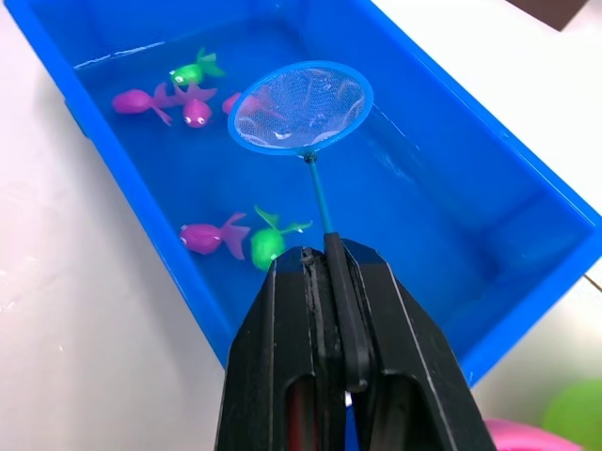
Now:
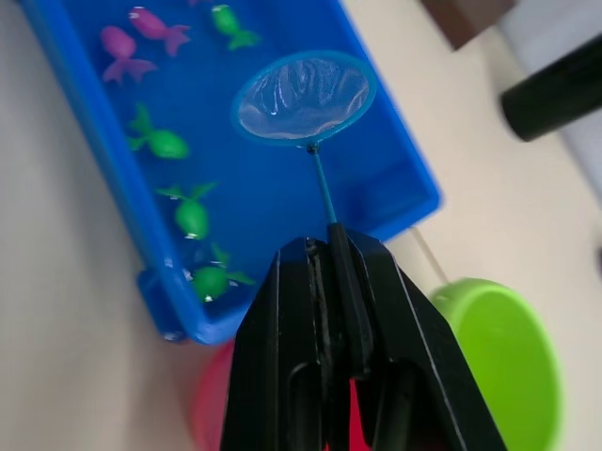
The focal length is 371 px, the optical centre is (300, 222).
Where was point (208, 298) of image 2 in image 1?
hidden
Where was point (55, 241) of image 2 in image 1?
[169, 357]
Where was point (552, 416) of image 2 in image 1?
out of view
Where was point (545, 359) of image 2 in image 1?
out of view
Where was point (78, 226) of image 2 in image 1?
[187, 337]
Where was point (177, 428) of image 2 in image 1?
out of view
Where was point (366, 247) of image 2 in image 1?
on the gripper
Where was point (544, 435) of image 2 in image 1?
out of view
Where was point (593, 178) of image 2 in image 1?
out of view
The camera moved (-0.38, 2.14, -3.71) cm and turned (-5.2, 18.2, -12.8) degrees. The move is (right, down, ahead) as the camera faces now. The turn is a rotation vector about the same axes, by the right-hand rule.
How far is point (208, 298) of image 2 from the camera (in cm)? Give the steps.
Same point in image 1: hidden, so can't triangulate
Depth ≈ 22.0 cm
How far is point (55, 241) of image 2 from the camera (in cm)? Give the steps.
Same point in image 1: (169, 357)
Lens distortion: small
With the camera's turn undone = (169, 357) rotated by (5.2, -18.2, 12.8) degrees = (-9, 291)
Parallax in x = -9 − 55 = -64 px
Pixels from centre = -9 − 300 = -309 px
Depth = (focal length × move right − pixels from centre × move ahead) / parallax = (371 × (-0.38) − (-309) × (-3.71)) / (-64) = (-140.98 − 1146.39) / (-64) = -1287.37 / (-64) = 20.1 cm
